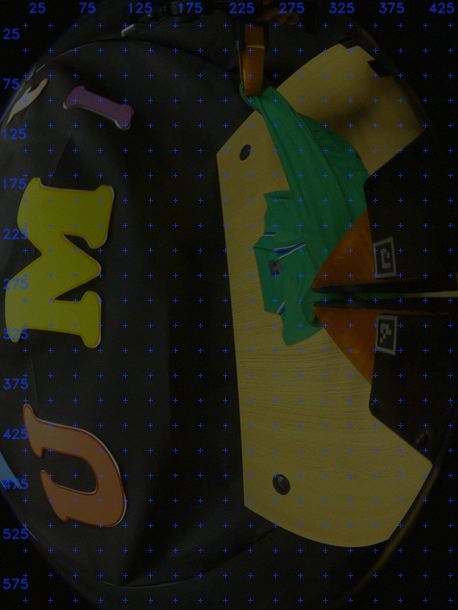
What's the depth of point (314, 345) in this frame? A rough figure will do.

~28 centimeters

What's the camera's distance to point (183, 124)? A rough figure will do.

~44 centimeters

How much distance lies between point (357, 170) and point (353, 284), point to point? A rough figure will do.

~23 centimeters

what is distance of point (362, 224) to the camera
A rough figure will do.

~8 centimeters

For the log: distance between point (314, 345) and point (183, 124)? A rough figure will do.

~71 centimeters

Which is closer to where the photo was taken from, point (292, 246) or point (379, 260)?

point (379, 260)

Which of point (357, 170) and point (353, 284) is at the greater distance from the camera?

point (357, 170)

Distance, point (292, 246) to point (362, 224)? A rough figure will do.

~23 centimeters

